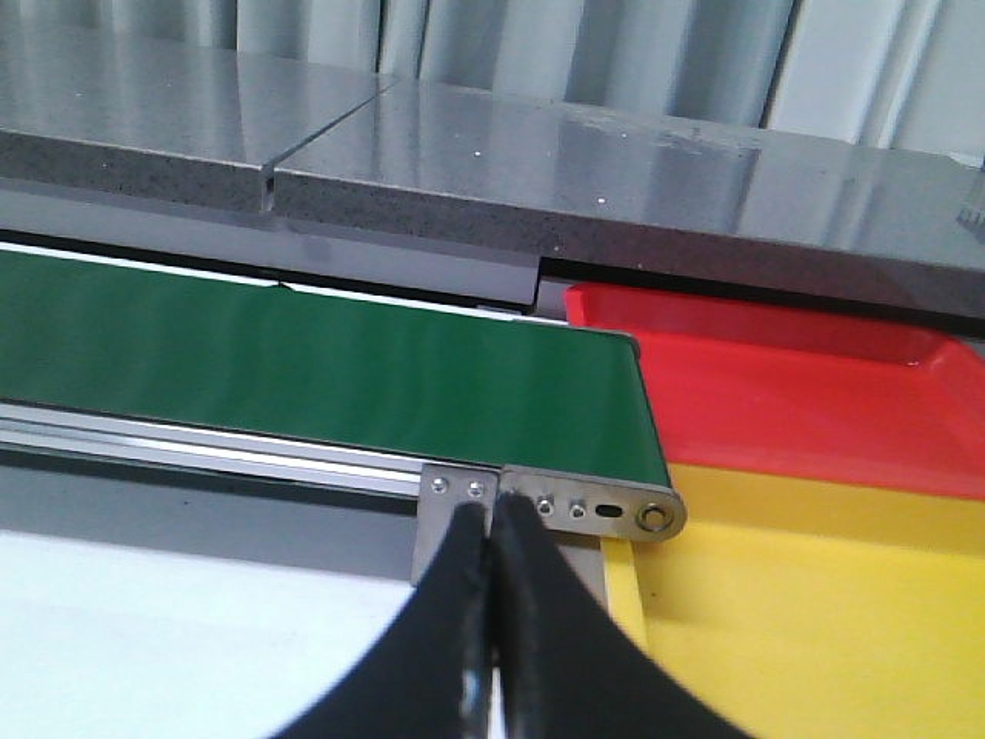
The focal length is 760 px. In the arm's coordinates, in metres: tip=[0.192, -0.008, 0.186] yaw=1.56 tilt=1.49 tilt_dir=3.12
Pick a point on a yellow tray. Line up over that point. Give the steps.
Yellow tray: at (801, 602)
Where the gripper would land: below the image
Error right in the image ≈ 0.165 m
Error up in the image ≈ 0.190 m
Image right, in the arm's axes = (cos(yaw), sin(yaw)) = (cos(1.56), sin(1.56)) = (0.011, 1.000)
Image up, in the arm's axes = (-sin(yaw), cos(yaw)) = (-1.000, 0.011)
Move = error right · image right + error up · image up = 0.165 · (0.011, 1.000) + 0.190 · (-1.000, 0.011) = (-0.188, 0.167) m
Goal = tip + move = (0.192, -0.008) + (-0.188, 0.167) = (0.004, 0.159) m
Length of the move = √((-0.188)² + 0.167²) = 0.251 m
Lined up before moving (within 0.02 m)? 0.251 ≥ 0.02, so no
